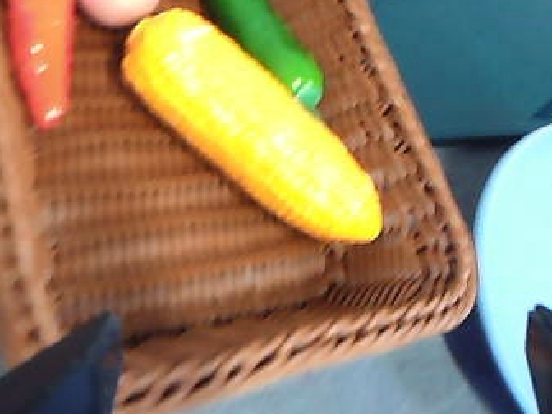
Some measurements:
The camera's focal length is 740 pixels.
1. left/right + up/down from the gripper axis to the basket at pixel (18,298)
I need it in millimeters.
Left 95 millimeters and down 51 millimeters
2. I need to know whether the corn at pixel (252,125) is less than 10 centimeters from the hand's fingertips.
No
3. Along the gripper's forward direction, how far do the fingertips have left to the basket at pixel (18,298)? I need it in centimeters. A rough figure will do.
~9 centimeters
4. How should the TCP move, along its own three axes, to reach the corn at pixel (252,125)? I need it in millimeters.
Left 33 millimeters, down 30 millimeters and forward 195 millimeters
